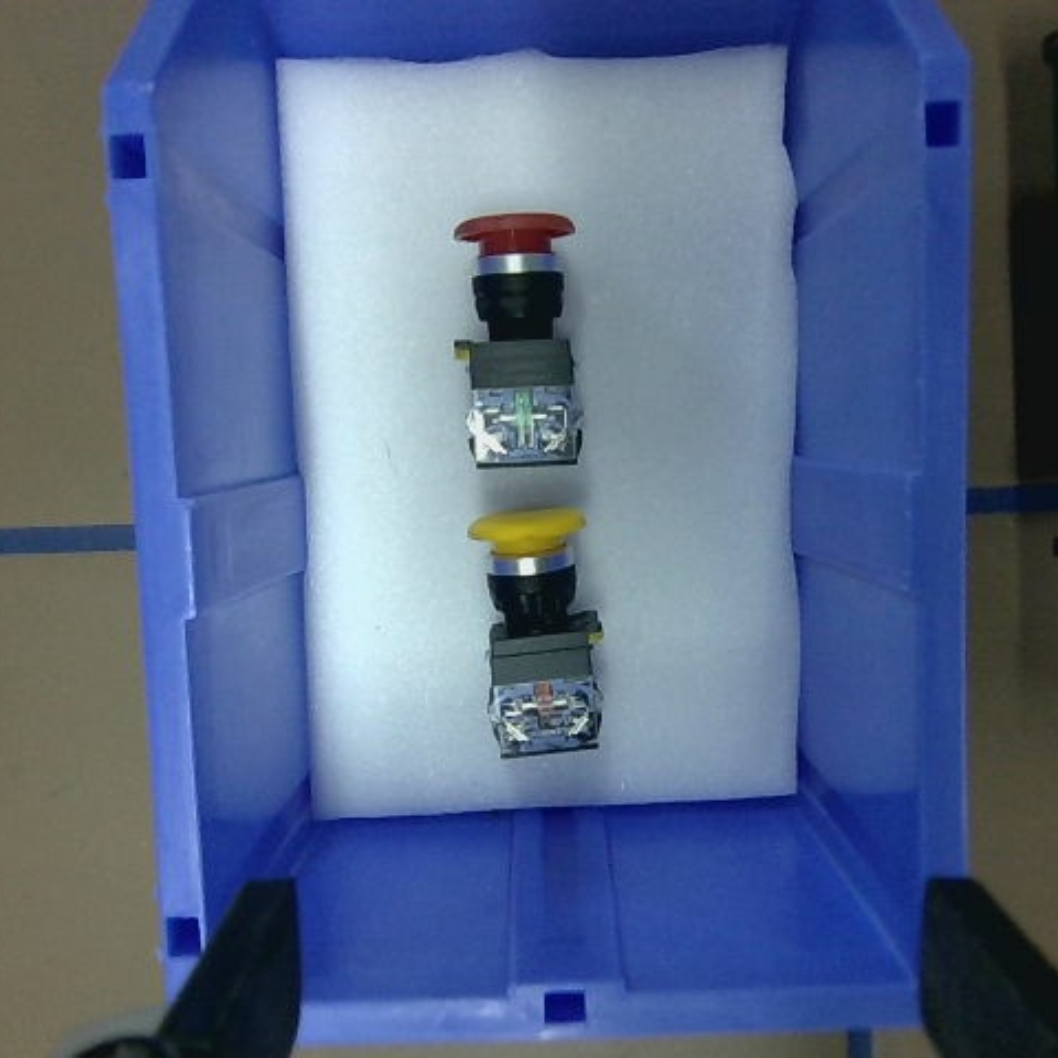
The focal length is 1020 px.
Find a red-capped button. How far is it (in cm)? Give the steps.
Pixel: (501, 232)
Opposite edges: (455, 238), (573, 230)
Apparent size = √((573 − 455)² + (238 − 230)²) = 118 px
Physical size ≈ 3.7 cm
Distance = focal length × physical size ÷ apparent size = 1020 × 3.7 ÷ 118 = 32.0 cm
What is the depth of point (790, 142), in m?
0.343
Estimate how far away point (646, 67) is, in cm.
34.0
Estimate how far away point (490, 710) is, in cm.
33.3
